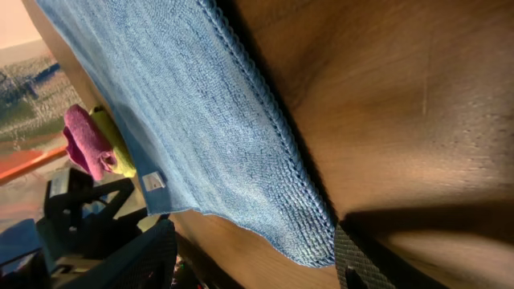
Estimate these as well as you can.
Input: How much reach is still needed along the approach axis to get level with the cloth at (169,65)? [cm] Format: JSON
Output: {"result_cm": 6.0}
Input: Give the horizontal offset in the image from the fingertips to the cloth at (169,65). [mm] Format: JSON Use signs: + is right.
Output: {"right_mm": -42}
